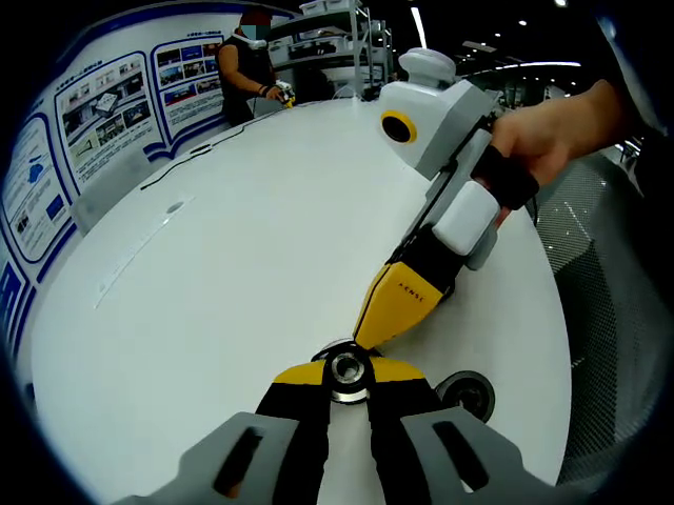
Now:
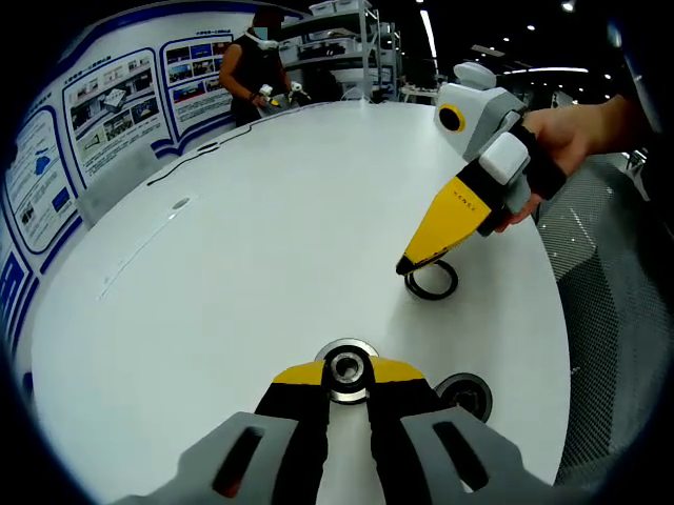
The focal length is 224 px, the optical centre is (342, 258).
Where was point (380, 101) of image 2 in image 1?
[372, 99]
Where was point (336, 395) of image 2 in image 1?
[336, 395]
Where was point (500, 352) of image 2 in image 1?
[501, 349]
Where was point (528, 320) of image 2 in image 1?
[527, 316]
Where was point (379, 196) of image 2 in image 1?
[374, 195]
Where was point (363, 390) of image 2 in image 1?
[364, 390]
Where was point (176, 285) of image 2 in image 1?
[172, 291]
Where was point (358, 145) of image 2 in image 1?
[351, 144]
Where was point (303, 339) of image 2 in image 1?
[303, 342]
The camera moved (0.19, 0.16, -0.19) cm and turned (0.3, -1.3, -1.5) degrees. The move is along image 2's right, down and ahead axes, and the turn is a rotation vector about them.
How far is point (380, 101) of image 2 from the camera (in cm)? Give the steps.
Same point in image 1: (372, 99)
Lens distortion: too large to triangulate
Depth by eye ≈ 118.3 cm
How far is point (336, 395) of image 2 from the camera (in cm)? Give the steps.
Same point in image 1: (336, 395)
Lens distortion: too large to triangulate
Depth by eye ≈ 10.9 cm
